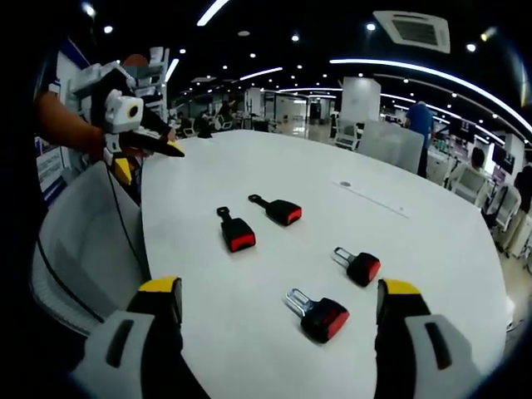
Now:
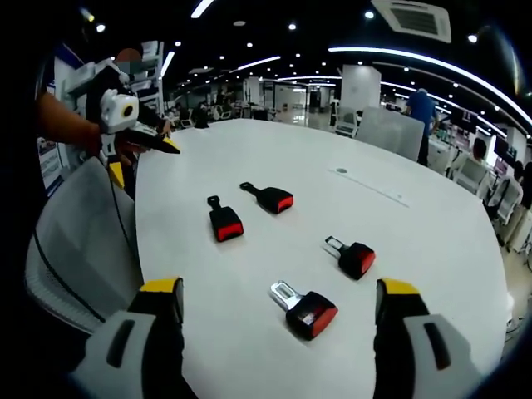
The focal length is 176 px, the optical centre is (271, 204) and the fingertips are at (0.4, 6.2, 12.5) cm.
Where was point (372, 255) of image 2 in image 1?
[378, 264]
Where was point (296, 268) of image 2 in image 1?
[307, 277]
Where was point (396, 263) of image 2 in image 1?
[398, 271]
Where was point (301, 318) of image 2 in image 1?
[316, 322]
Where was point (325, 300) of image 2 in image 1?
[338, 305]
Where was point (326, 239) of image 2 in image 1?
[334, 250]
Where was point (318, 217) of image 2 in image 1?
[326, 228]
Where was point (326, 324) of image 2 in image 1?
[339, 327]
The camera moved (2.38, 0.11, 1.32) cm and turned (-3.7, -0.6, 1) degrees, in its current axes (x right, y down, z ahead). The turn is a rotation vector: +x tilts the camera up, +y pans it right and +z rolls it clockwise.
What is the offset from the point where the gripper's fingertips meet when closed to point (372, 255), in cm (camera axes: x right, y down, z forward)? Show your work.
In image 1: (378, 264)
Lens distortion: too large to triangulate
Depth ≈ 22.7 cm
Right of the camera ≈ 15.3 cm
Down from the camera ≈ 7.7 cm
Offset = (right, down, depth) - fingertips = (15.3, 7.7, 22.7) - (0.4, 6.2, 12.5) = (14.9, 1.5, 10.2) cm
Between the fingers? no
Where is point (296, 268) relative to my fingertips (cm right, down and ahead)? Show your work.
In image 1: (307, 277)
Lens distortion: too large to triangulate
Depth ≈ 24.8 cm
Right of the camera ≈ 3.6 cm
Down from the camera ≈ 9.5 cm
Offset = (right, down, depth) - fingertips = (3.6, 9.5, 24.8) - (0.4, 6.2, 12.5) = (3.2, 3.3, 12.3) cm
Between the fingers? no
